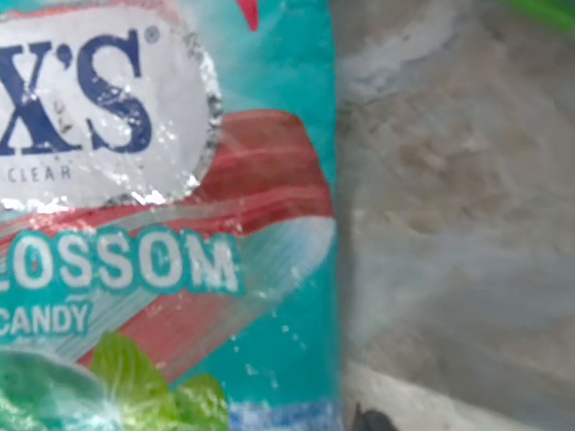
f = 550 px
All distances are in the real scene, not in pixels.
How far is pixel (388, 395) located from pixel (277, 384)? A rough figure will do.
1 in
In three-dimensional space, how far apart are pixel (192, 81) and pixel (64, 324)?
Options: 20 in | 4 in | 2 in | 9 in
2 in
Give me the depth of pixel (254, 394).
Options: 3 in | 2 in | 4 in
4 in
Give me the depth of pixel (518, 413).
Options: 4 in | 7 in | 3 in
4 in
